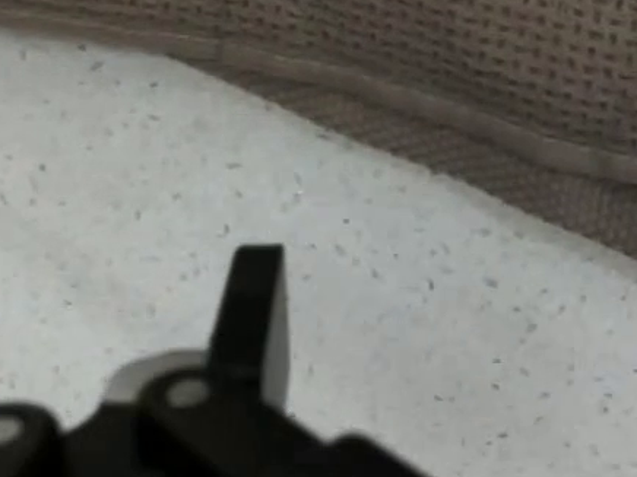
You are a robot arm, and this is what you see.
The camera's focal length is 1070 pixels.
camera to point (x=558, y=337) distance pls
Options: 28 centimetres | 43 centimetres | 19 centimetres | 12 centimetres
28 centimetres
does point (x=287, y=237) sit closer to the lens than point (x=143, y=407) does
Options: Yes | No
No
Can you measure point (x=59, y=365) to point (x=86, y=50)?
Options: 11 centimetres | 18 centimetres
11 centimetres
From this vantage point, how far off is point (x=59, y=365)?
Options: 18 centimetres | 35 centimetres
35 centimetres
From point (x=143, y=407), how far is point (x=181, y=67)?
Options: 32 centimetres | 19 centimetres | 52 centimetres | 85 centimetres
19 centimetres
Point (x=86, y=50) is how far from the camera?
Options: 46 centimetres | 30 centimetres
30 centimetres
